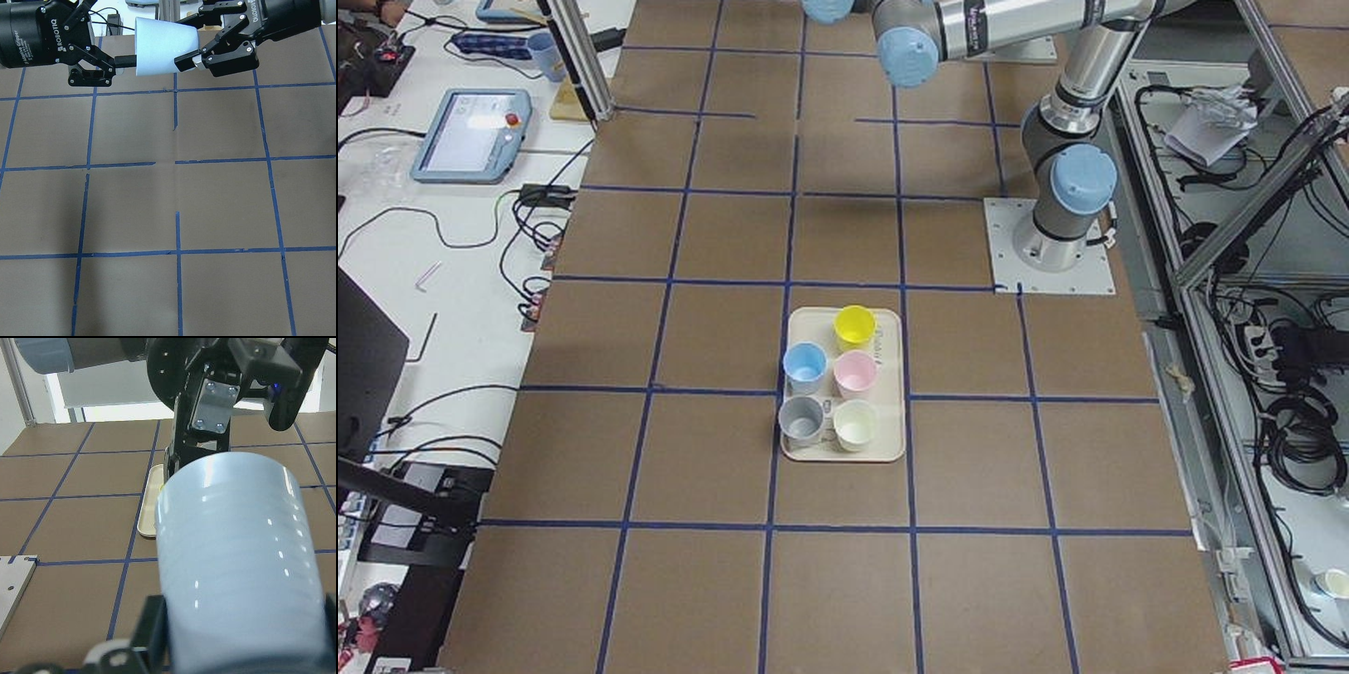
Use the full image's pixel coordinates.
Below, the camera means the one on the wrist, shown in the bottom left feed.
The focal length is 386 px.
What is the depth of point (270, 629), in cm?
12.2
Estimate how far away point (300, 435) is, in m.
1.271
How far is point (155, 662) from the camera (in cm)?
12.8
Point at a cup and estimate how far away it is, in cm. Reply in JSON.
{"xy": [236, 559], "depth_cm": 13.3}
